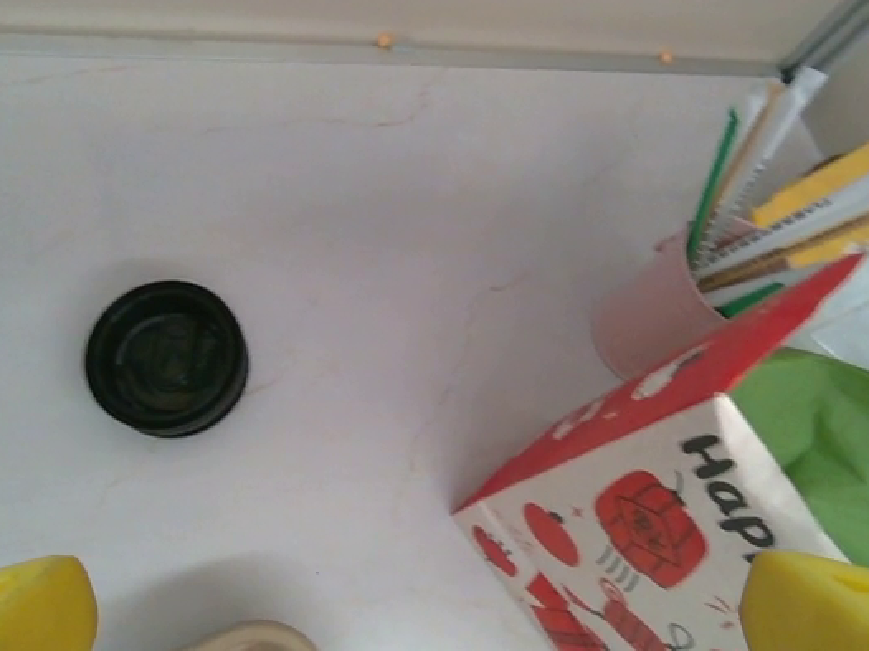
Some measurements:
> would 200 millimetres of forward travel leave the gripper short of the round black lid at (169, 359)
Yes.
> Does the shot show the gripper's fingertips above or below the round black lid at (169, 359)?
Below.
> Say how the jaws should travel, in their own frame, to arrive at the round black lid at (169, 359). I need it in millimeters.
144 millimetres to the left, 102 millimetres down and 273 millimetres forward.
